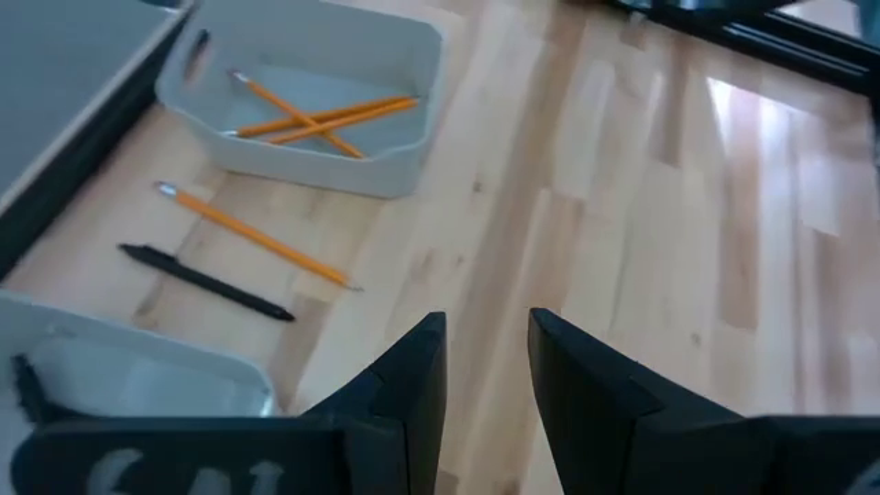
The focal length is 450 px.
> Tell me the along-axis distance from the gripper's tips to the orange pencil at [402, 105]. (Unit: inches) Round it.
14 in
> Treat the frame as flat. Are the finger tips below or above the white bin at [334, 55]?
below
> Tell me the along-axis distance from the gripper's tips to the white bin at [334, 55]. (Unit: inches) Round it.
14 in
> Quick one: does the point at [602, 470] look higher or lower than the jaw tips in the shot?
lower
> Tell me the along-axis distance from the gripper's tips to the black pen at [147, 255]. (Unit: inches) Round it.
9 in
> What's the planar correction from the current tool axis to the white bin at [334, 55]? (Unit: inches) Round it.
4 in to the left; 3 in up
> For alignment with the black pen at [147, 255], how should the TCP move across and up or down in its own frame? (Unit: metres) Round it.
0.24 m to the left; 0.06 m down
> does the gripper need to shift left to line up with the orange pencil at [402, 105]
yes
